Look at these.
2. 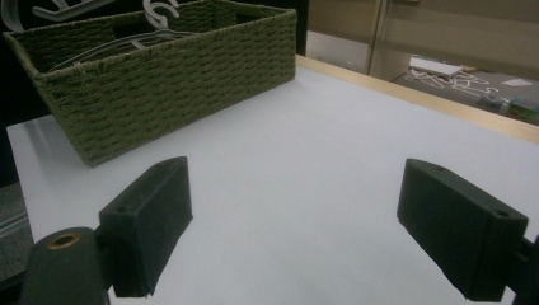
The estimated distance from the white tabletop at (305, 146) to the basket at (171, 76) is 19.8 cm.
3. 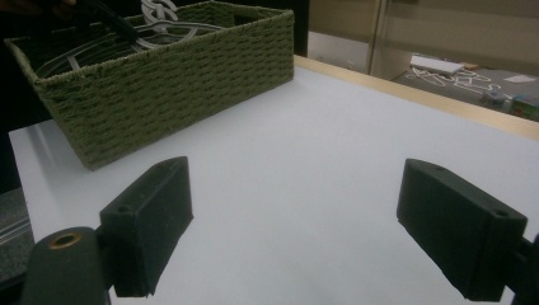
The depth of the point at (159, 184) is 7.7 cm.
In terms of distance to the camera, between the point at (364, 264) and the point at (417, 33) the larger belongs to the point at (417, 33).
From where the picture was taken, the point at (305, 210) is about 27.7 cm away.
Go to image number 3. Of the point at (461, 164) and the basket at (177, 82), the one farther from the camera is the basket at (177, 82).
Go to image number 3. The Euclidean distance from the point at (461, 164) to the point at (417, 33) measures 151.1 cm.
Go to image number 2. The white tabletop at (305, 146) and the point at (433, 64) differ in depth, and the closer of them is the white tabletop at (305, 146).
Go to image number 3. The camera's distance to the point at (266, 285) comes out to 21.9 cm.
